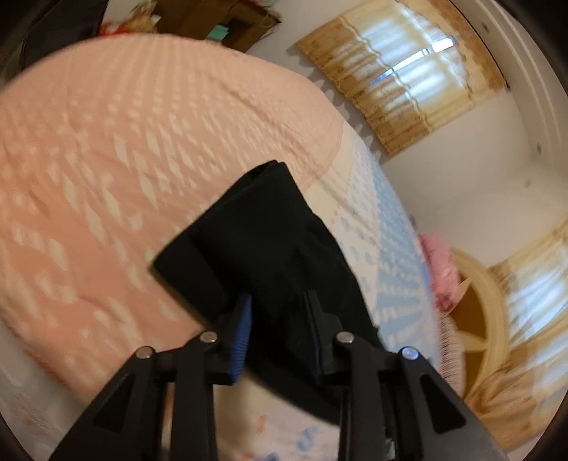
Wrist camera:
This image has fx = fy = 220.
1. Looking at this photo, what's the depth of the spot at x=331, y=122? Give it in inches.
Roughly 28.0in.
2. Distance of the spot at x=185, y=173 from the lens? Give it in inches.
Roughly 5.3in.
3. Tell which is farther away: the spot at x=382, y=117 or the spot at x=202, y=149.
The spot at x=382, y=117.
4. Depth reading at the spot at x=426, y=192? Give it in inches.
Roughly 76.9in.
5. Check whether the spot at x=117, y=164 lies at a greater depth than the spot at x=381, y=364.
Yes.
